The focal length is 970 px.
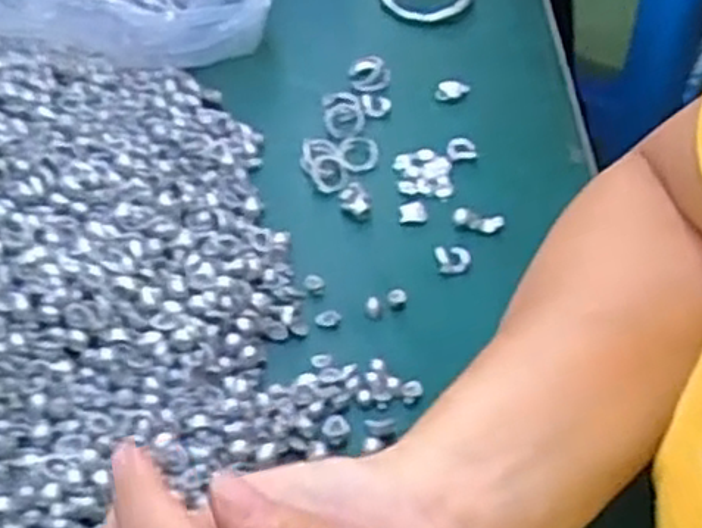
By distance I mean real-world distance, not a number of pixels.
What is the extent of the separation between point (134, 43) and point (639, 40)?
88.7 cm

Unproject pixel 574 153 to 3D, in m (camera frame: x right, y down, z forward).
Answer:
(0.121, -0.060, 0.528)

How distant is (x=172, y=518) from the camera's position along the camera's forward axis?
245 millimetres

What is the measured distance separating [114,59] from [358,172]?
15.5cm

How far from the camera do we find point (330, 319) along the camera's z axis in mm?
464

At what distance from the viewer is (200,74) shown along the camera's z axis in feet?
1.857

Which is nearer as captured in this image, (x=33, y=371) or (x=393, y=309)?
(x=33, y=371)

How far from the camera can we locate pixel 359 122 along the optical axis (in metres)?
0.545

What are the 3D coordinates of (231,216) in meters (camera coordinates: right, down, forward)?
(-0.061, -0.024, 0.497)

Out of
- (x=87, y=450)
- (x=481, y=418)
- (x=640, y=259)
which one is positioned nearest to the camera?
(x=481, y=418)

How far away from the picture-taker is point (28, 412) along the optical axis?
1.365 ft

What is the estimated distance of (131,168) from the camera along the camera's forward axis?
48.7cm

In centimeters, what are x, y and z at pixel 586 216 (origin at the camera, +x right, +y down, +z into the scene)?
(9.5, -1.9, 39.6)

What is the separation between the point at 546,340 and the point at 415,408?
4.25 inches

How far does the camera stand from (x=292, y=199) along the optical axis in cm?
51.8

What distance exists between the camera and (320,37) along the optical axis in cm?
59.7

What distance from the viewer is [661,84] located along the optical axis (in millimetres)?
1287

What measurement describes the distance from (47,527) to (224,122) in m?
0.246

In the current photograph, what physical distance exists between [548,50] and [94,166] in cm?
27.6

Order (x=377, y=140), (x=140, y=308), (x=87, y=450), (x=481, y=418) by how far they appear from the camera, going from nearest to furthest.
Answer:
(x=481, y=418), (x=87, y=450), (x=140, y=308), (x=377, y=140)

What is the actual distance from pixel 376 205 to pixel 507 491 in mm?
231

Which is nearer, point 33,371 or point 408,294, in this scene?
point 33,371

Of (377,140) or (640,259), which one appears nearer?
(640,259)
